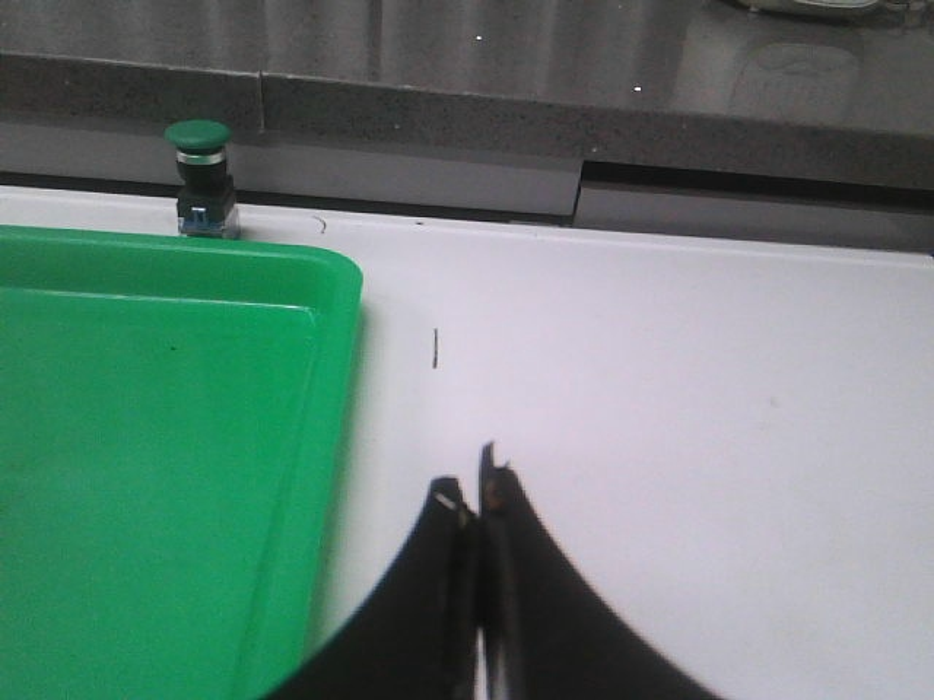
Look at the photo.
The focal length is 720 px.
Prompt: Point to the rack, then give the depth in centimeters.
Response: Rack not visible.

Prompt: Where in the image do you see a green tray, and how far from the camera (in centimeters)?
Response: <148, 439>, 32 centimeters

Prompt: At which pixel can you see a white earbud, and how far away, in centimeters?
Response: No white earbud in view.

